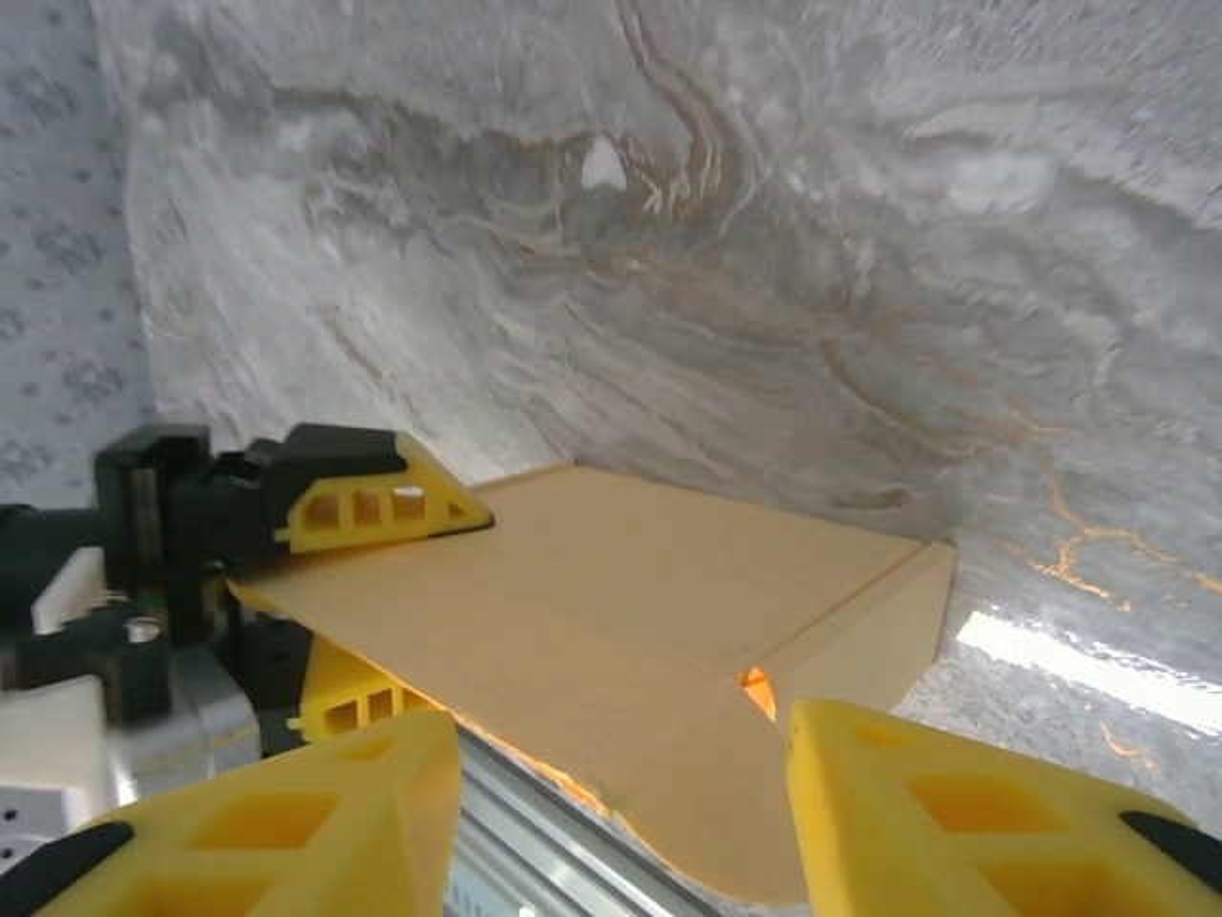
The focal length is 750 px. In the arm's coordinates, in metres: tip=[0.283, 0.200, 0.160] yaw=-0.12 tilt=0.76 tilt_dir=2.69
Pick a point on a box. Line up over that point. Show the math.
Box: at (650, 593)
Going straight down, the gripper lands at: (987, 492)
Offset right in the picture ≈ -0.054 m
Offset up in the picture ≈ -0.017 m
Picture right, in the arm's axes = (cos(yaw), sin(yaw)) = (cos(-0.12), sin(-0.12)) = (0.993, -0.120)
Picture up, in the arm's axes = (-sin(yaw), cos(yaw)) = (0.120, 0.993)
Move = offset right × picture right + offset up × picture up = -0.054 × (0.993, -0.120) + (-0.017) × (0.120, 0.993) = (-0.056, -0.010) m
New position = tip + move = (0.283, 0.200) + (-0.056, -0.010) = (0.227, 0.190) m
Length of the move = √((-0.056)² + (-0.010)²) = 0.057 m
Lined up already (within 0.02 m)? 0.057 ≥ 0.02, so no
